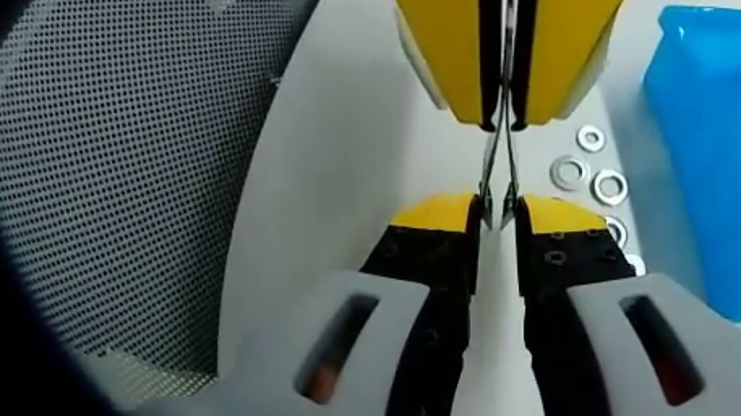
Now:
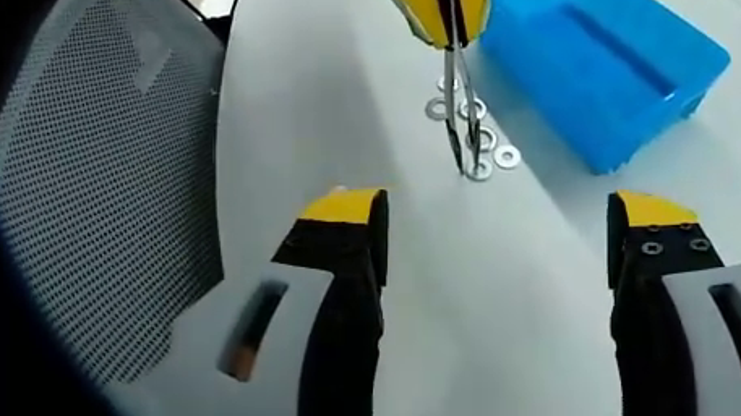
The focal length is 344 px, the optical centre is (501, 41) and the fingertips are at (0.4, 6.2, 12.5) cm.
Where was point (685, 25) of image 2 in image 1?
out of view
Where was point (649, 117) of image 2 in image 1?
out of view
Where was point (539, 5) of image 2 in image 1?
[724, 62]
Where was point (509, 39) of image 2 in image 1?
[679, 97]
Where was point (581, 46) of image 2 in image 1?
out of view
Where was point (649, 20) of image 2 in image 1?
out of view
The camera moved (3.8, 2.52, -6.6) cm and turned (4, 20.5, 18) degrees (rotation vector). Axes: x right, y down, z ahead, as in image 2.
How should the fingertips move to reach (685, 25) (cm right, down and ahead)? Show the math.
Same point in image 1: out of view, so can't triangulate
Depth ≈ 22.8 cm
Right of the camera ≈ 13.5 cm
Down from the camera ≈ -1.2 cm
Offset = (right, down, depth) - fingertips = (13.5, -1.2, 22.8) - (0.4, 6.2, 12.5) = (13.1, -7.4, 10.3) cm
Would the fingertips close on that exact spot? no
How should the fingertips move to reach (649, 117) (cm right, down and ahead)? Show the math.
Same point in image 1: out of view, so can't triangulate
Depth ≈ 15.7 cm
Right of the camera ≈ 7.3 cm
Down from the camera ≈ 3.8 cm
Offset = (right, down, depth) - fingertips = (7.3, 3.8, 15.7) - (0.4, 6.2, 12.5) = (6.9, -2.4, 3.2) cm
Would the fingertips close on that exact spot? no
